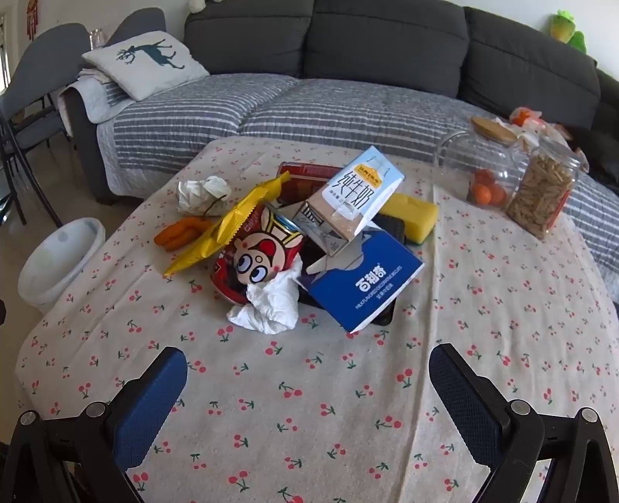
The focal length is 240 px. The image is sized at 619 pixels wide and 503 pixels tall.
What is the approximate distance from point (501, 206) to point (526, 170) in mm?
76

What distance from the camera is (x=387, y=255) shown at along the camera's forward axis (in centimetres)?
22.4

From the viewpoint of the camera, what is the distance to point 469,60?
0.703 meters

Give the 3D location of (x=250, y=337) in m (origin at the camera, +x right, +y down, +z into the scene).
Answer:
(-0.050, 0.066, 0.230)

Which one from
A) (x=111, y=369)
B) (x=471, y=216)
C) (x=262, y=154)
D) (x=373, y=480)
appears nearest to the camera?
(x=373, y=480)

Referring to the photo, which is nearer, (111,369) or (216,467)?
(216,467)

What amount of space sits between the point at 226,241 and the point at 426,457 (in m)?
0.220

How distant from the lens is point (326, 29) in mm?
767

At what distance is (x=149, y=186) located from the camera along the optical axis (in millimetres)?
738

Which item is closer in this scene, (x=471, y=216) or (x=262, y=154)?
(x=471, y=216)

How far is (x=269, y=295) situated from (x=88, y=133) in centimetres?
97.7

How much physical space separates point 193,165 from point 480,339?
504 millimetres

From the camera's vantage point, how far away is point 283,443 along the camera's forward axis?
16.6 centimetres

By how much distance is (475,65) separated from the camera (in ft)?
2.275

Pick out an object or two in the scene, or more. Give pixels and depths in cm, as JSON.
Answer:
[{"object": "counter", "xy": [503, 310], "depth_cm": 25.0}, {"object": "yellow sponge", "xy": [410, 215], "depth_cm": 31.2}, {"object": "milk carton", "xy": [360, 194], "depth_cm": 23.0}, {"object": "crumpled white tissue", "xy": [271, 306], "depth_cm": 21.4}, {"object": "blue biscuit box", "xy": [368, 286], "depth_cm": 20.8}, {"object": "yellow snack wrapper", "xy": [228, 228], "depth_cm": 21.1}]

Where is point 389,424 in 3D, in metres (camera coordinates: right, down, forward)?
(0.057, 0.119, 0.175)

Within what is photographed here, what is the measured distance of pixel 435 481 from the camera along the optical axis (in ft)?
0.455

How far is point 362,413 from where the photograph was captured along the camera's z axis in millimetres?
183
